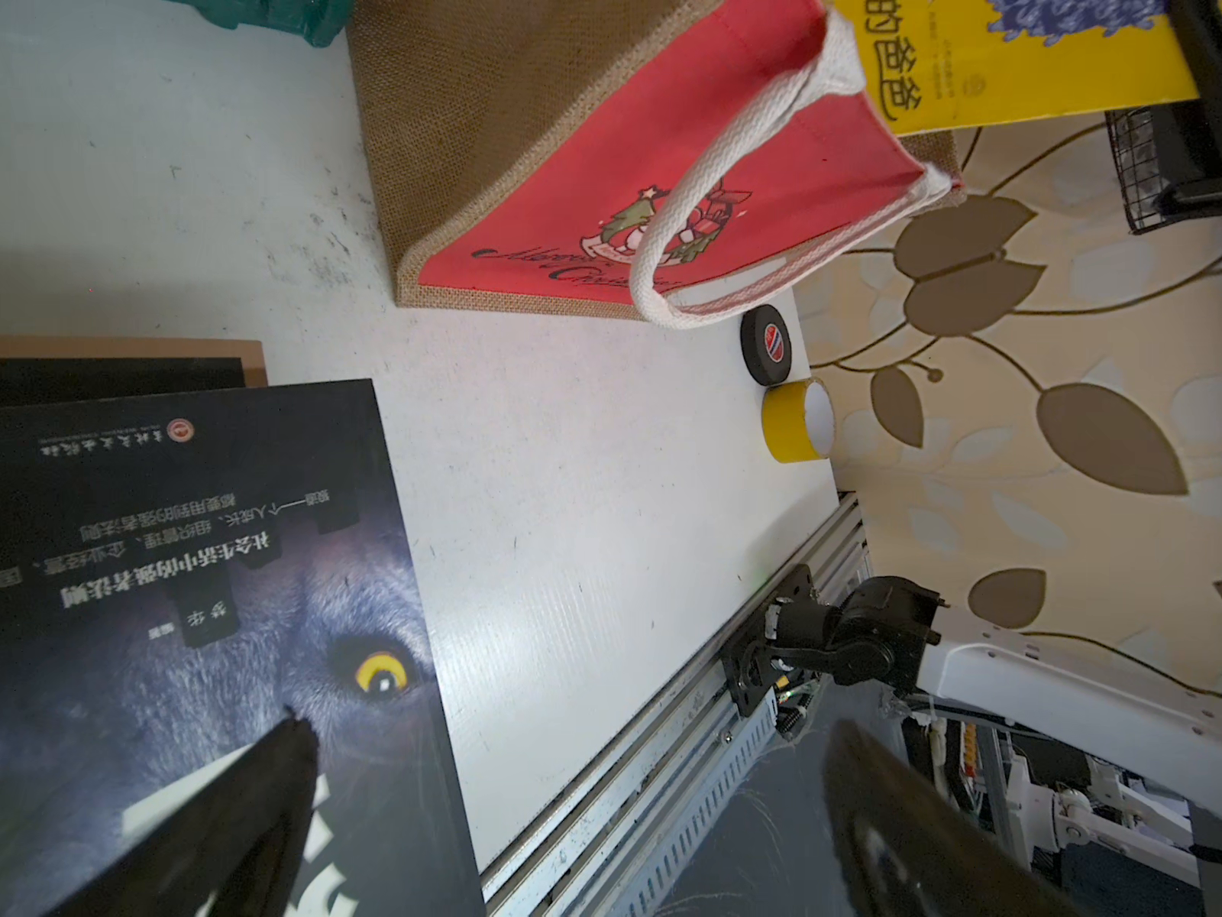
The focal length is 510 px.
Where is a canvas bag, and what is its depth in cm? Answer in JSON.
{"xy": [626, 157], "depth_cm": 23.1}
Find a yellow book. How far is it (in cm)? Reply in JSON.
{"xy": [962, 62], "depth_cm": 24.6}
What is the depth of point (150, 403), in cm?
14.3
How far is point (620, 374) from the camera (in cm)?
43.8
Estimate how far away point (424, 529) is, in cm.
30.4
